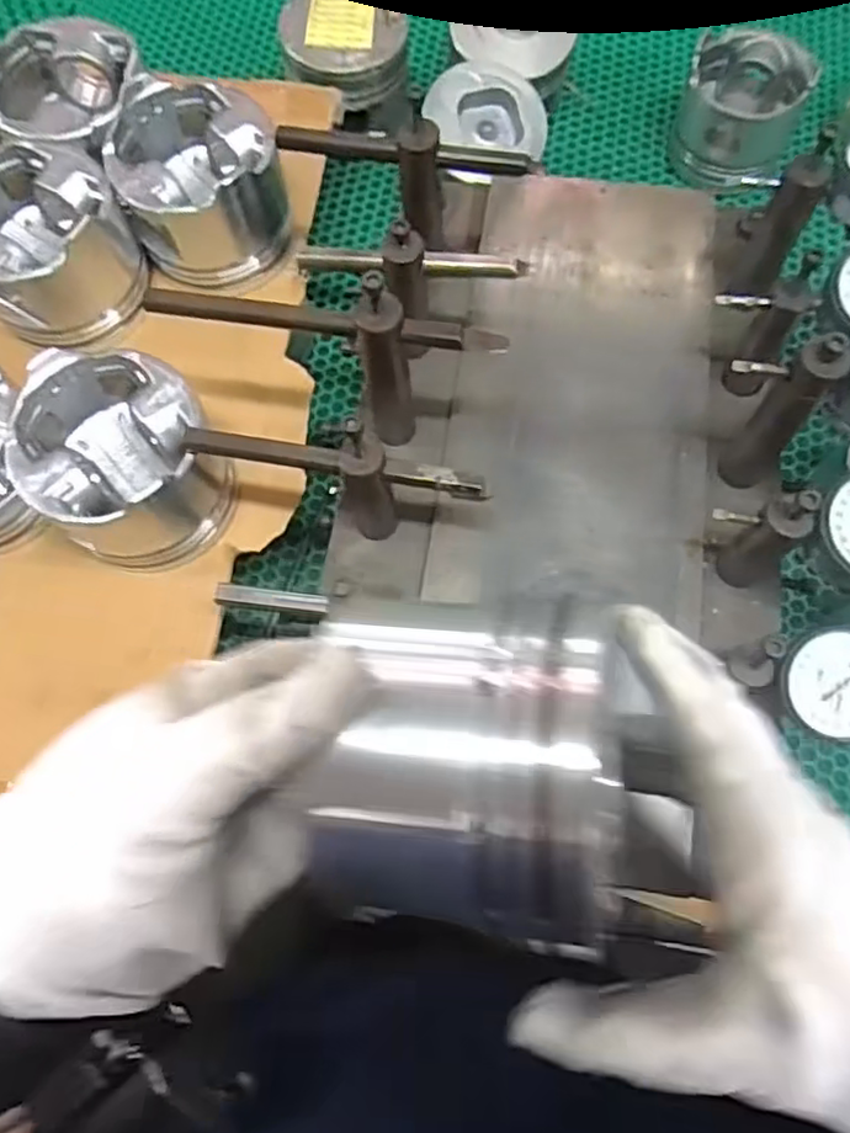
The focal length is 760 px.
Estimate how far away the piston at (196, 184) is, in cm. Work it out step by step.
Opposite edges: (196, 80), (196, 288)
True span: about 13.4 cm
Span in pixels = 288 - 80 = 208 px
Depth = focal length * true span / span in pixels = 760 * 13.4 / 208 = 49.0 cm
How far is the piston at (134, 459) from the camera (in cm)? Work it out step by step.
Opposite edges: (5, 467), (234, 469)
True span: about 12.7 cm
Span in pixels = sqrt((234 - 5)^2 + (469 - 467)^2) = 229 px
Depth = focal length * true span / span in pixels = 760 * 12.7 / 229 = 42.1 cm
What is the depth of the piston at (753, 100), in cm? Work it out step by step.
Opposite edges: (766, 29), (720, 192)
True span: about 13.8 cm
Span in pixels = sqrt((766 - 720)^2 + (192 - 29)^2) = 169 px
Depth = focal length * true span / span in pixels = 760 * 13.8 / 169 = 62.1 cm
